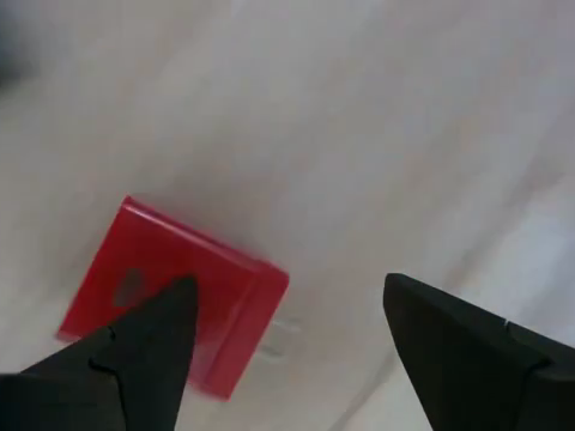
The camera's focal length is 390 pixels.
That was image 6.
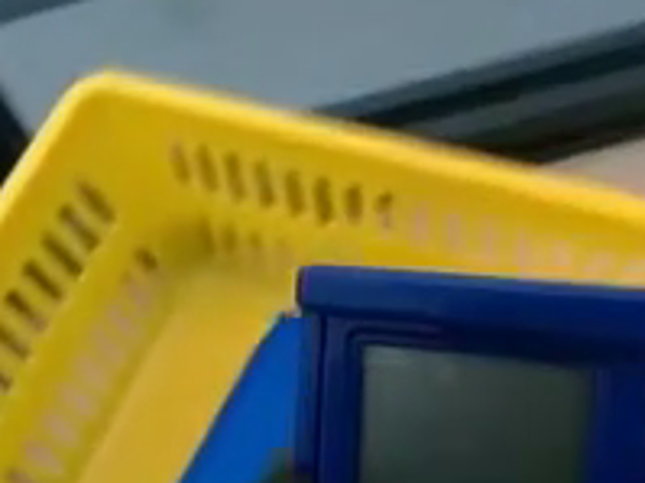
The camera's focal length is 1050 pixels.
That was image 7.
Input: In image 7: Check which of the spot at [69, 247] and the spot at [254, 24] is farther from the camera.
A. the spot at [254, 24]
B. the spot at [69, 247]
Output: A. the spot at [254, 24]
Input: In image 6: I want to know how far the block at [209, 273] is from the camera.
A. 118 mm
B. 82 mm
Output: A. 118 mm
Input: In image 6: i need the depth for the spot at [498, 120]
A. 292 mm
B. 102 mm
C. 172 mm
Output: C. 172 mm
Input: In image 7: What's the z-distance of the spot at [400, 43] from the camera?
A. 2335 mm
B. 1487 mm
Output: B. 1487 mm
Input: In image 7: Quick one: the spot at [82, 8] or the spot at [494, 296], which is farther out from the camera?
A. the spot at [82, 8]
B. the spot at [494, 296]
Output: A. the spot at [82, 8]
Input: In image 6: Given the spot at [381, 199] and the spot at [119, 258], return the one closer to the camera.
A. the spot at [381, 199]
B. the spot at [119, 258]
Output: B. the spot at [119, 258]
